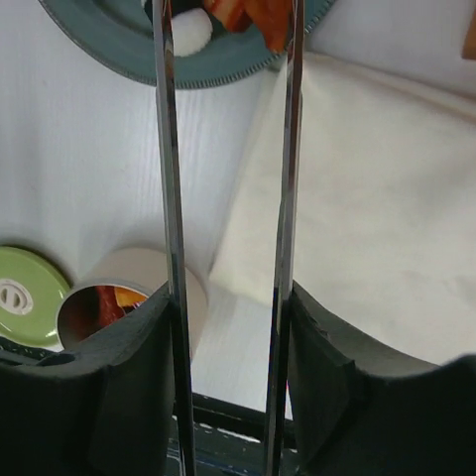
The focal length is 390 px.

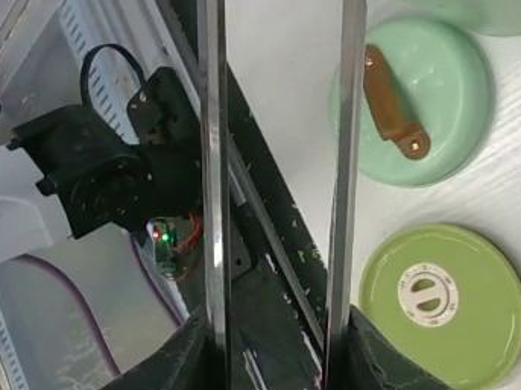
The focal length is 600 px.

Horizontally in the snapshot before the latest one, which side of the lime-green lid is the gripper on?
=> Right.
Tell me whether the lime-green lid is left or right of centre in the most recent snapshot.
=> Right.
